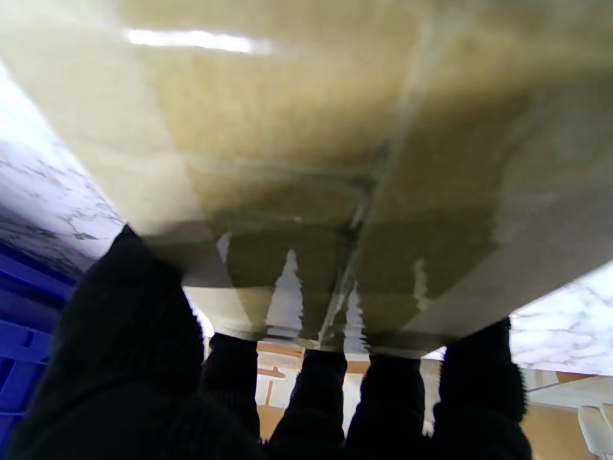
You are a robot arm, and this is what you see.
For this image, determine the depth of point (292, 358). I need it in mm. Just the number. 638
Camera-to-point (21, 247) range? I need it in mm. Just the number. 216
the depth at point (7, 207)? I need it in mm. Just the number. 167
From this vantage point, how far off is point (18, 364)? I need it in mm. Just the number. 185
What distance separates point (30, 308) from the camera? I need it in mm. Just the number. 195
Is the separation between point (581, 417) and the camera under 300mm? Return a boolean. False
